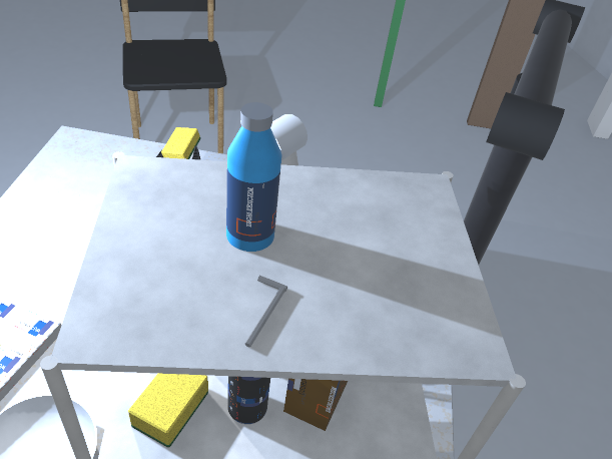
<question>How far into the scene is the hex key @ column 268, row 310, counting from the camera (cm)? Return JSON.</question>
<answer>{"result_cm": 56.4}</answer>
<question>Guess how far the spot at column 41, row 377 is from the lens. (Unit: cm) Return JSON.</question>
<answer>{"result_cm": 105.3}</answer>
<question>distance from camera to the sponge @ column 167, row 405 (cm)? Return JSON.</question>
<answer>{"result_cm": 71.3}</answer>
